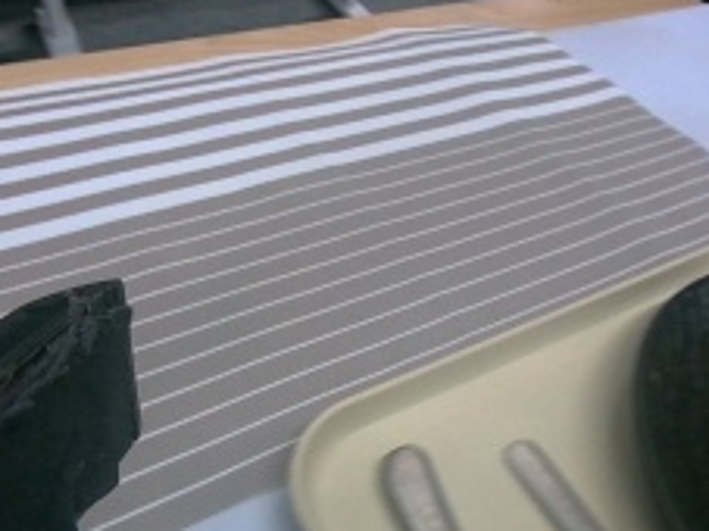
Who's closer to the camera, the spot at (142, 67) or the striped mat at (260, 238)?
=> the striped mat at (260, 238)
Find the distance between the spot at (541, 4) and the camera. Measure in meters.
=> Maybe 0.585 m.
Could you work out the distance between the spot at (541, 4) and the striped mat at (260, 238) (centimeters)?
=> Looks like 40.3 cm.
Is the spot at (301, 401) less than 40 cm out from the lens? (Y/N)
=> Y
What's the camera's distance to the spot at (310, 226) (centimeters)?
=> Close to 32.2 cm.
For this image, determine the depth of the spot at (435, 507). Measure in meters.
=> Looks like 0.220 m.
